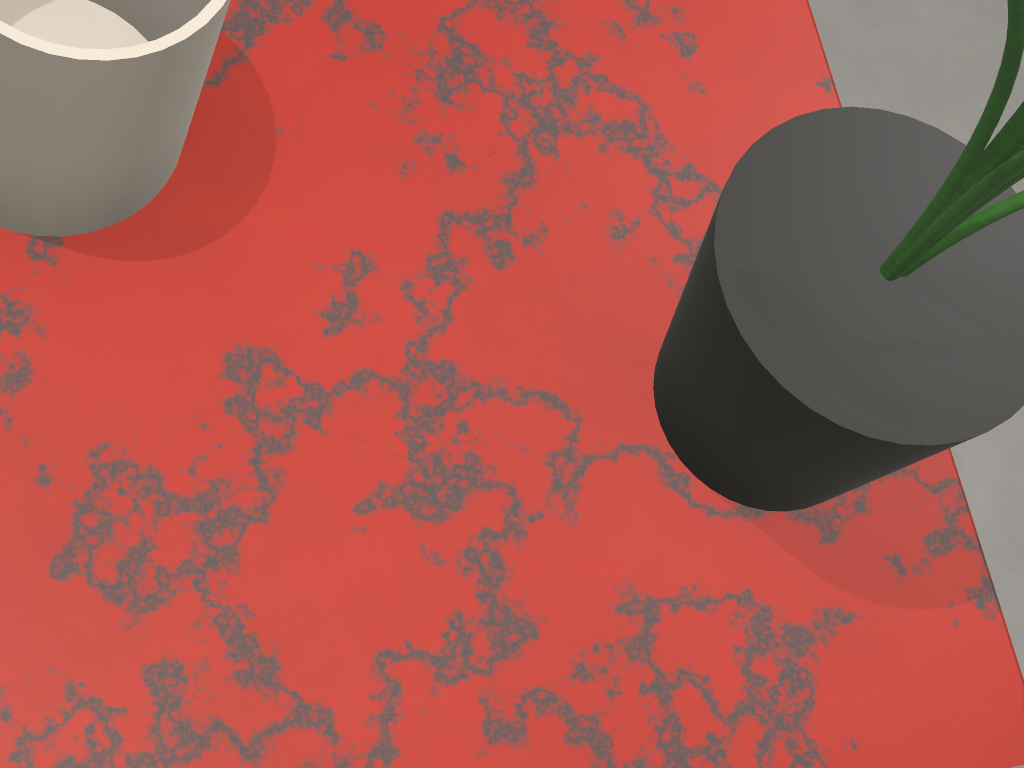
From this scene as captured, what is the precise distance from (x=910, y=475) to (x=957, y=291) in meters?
0.090

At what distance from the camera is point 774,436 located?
588 millimetres

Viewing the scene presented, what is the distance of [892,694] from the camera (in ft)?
2.080

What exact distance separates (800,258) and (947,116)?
40.54 inches

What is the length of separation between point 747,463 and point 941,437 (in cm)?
6.2

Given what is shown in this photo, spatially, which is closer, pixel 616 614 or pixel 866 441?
pixel 866 441

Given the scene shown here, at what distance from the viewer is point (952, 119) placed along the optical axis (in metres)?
1.573

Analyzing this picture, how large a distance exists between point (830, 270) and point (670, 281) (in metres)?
0.093

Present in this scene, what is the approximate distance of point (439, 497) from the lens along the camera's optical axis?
61.9 cm

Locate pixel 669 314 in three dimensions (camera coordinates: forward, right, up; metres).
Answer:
(0.662, 0.045, 0.020)

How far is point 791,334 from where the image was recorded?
1.867ft

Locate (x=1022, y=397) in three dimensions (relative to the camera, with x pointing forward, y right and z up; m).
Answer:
(0.581, 0.127, -0.003)

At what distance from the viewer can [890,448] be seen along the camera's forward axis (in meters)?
0.570

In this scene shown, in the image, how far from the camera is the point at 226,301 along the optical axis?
624 mm

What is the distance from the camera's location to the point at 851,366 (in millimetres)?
570

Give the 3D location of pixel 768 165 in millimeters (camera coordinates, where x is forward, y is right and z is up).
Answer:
(587, 65, 55)

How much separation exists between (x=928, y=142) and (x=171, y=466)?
0.213 meters

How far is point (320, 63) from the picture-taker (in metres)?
0.663

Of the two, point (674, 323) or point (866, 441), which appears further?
point (674, 323)

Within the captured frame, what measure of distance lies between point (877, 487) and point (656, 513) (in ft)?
0.224
